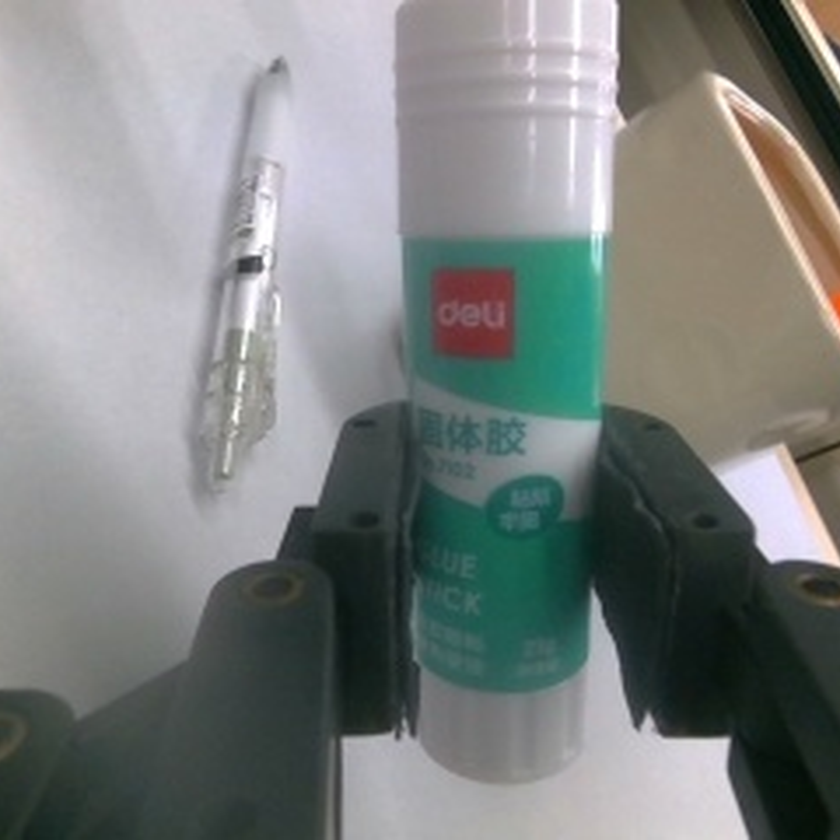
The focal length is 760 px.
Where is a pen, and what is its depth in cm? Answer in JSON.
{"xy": [243, 358], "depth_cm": 17.1}
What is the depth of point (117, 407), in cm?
15.3
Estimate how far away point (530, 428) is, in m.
0.088
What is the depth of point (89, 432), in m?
0.146
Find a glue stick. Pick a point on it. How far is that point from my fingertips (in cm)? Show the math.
Where the fingertips would meet: at (496, 463), depth ≈ 11.2 cm
Glue stick: at (505, 61), depth ≈ 7.8 cm
Ahead = object depth − fingertip depth = 7.8 − 11.2 = -3.4 cm
Right of the fingertips ≈ -0.2 cm
Down from the fingertips ≈ -4.3 cm
Straight-line distance = √(ahead² + right² + down²) = √((-3.4)² + (-0.2)² + (-4.3)²) = 5.5 cm
